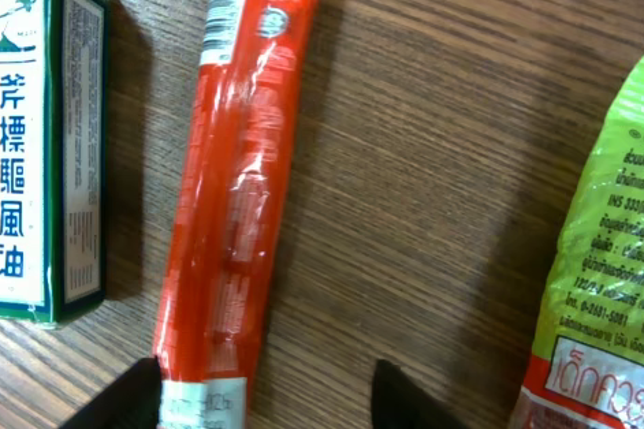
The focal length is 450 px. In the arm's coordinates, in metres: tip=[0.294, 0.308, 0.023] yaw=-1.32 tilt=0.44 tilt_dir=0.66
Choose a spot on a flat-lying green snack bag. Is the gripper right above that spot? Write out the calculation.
Flat-lying green snack bag: pixel (611, 409)
Where the gripper would land: (286, 335)
Gap right in the picture ≈ 0.071 m
Gap up in the picture ≈ -0.004 m
Picture right, in the arm's axes = (cos(yaw), sin(yaw)) = (cos(-1.32), sin(-1.32)) = (0.248, -0.969)
Picture up, in the arm's axes = (-sin(yaw), cos(yaw)) = (0.969, 0.248)
Move = gap right * picture right + gap up * picture up = 0.071 * (0.248, -0.969) + (-0.004) * (0.969, 0.248) = (0.014, -0.070) m
Target = tip + move = (0.294, 0.308) + (0.014, -0.070) = (0.308, 0.238) m
Distance to move = sqrt(0.014^2 + (-0.070)^2) = 0.071 m
Lined up (within 0.02 m)? 0.071 >= 0.02, so no
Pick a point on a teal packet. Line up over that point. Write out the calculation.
Teal packet: pixel (28, 15)
Where the gripper would land: (286, 335)
Gap right in the picture ≈ -0.062 m
Gap up in the picture ≈ 0.084 m
Picture right, in the arm's axes = (cos(yaw), sin(yaw)) = (cos(-1.32), sin(-1.32)) = (0.248, -0.969)
Picture up, in the arm's axes = (-sin(yaw), cos(yaw)) = (0.969, 0.248)
Move = gap right * picture right + gap up * picture up = -0.062 * (0.248, -0.969) + 0.084 * (0.969, 0.248) = (0.066, 0.081) m
Target = tip + move = (0.294, 0.308) + (0.066, 0.081) = (0.360, 0.389) m
Distance to move = sqrt(0.066^2 + 0.081^2) = 0.104 m
Lined up before the move (within 0.02 m)? 0.104 >= 0.02, so no
